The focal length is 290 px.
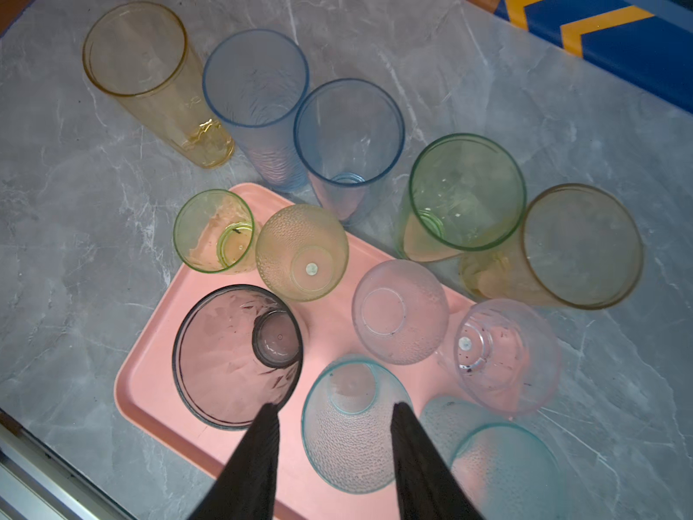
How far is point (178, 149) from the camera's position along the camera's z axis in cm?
30.6

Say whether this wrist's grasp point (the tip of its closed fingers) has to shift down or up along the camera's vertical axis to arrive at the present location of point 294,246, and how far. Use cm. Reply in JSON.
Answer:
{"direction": "up", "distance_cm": 5.9}

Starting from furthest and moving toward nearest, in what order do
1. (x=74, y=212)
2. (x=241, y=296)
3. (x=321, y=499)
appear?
(x=74, y=212) → (x=321, y=499) → (x=241, y=296)

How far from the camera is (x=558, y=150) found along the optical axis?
1.207 ft

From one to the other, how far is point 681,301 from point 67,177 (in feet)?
2.427

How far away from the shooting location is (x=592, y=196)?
0.211 meters

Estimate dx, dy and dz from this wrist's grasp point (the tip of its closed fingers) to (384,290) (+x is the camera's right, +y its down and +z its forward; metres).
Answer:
(0.032, -0.026, 0.138)

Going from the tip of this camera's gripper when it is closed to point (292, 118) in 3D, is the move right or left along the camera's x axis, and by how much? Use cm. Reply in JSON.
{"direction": "left", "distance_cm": 4.0}

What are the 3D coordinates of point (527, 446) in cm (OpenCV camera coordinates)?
(12.3, 11.9, 20.3)

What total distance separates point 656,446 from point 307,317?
1.271ft

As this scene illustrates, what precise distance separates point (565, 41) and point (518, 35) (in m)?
0.073

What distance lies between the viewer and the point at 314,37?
39.0 cm

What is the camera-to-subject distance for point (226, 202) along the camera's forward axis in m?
0.288

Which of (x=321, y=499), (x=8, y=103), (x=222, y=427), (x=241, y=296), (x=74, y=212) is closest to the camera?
(x=222, y=427)

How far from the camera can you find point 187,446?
0.303 meters

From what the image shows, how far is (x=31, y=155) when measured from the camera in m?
0.356

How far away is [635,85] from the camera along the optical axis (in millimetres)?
403

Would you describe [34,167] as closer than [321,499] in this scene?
No

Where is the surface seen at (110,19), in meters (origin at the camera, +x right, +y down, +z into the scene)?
(-0.195, -0.185, 0.232)

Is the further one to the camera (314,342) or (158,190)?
(158,190)

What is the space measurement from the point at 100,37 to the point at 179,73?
78 millimetres

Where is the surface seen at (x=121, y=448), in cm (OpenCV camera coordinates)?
(-23.8, 18.5, 30.5)

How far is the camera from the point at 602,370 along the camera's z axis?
0.326 meters

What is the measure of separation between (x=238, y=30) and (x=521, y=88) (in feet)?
1.266

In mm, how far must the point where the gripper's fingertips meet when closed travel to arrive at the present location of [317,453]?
128

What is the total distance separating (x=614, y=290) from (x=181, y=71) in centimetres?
35.5

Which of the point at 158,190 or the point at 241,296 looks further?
the point at 158,190
